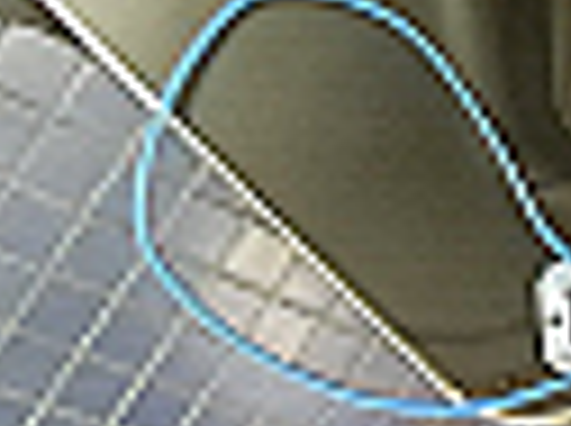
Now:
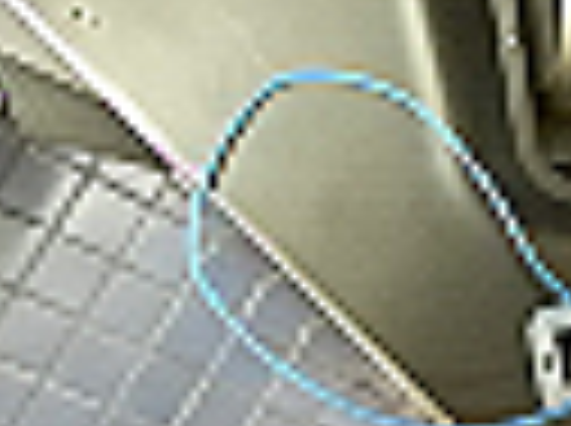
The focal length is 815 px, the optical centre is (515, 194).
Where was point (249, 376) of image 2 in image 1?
[202, 243]
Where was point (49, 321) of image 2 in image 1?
out of view
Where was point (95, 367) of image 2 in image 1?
[28, 227]
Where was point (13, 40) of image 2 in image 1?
out of view
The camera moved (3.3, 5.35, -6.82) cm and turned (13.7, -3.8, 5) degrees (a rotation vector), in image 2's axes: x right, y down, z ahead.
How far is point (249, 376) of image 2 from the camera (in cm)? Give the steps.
In image 1: (202, 243)
Lens distortion: small
With the camera's turn undone = (202, 243) rotated by (-13.7, 3.8, -5) degrees = (264, 468)
Parallax in y = 468 − 376 = 92 px
Pixels from centre = 468 − 194 = 274 px
Depth = (focal length × move down − pixels from centre × move ahead) / parallax = (815 × 5.35 − 274 × (-6.82)) / 92 = (4360.25 − (-1868.68)) / 92 = 6228.93 / 92 = 67.7 cm
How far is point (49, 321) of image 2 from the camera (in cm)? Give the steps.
In image 1: out of view, so can't triangulate
Depth ≈ 62.7 cm
